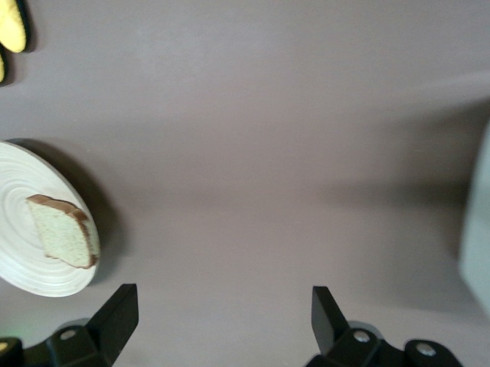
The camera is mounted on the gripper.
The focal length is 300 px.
> Is the bread at (66, 232) still farther away than 50 centimetres along the line the tool tip is pointing?
No
> Is the bread at (66, 232) further left than the gripper is?
Yes
